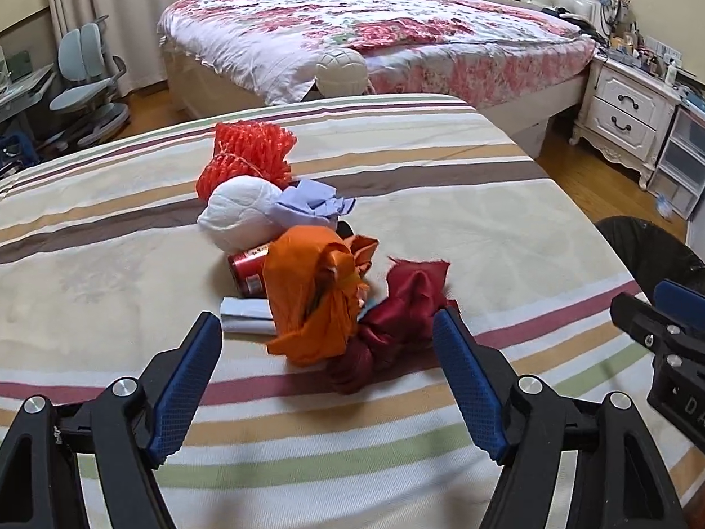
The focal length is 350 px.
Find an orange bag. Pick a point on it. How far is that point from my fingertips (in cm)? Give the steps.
Where the fingertips would meet: pixel (325, 318), depth ≈ 13.1 cm
Orange bag: pixel (313, 283), depth ≈ 12.0 cm
Ahead = object depth − fingertip depth = 12.0 − 13.1 = -1.1 cm
Right of the fingertips ≈ -0.4 cm
Down from the fingertips ≈ -1.6 cm
Distance = √(ahead² + right² + down²) = √((-1.1)² + (-0.4)² + (-1.6)²) = 2.0 cm
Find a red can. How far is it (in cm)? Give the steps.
Pixel: (244, 265)
Edges: (247, 297), (248, 250)
Apparent size = √((248 − 247)² + (297 − 250)²) = 47 px
True size ≈ 2.5 cm
Distance = focal length × true size / apparent size = 350 × 2.5 / 47 = 18.6 cm
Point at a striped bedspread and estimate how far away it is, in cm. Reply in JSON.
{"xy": [82, 267], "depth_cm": 20.7}
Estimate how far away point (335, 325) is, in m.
0.124
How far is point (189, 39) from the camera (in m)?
1.041
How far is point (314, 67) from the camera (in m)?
0.579
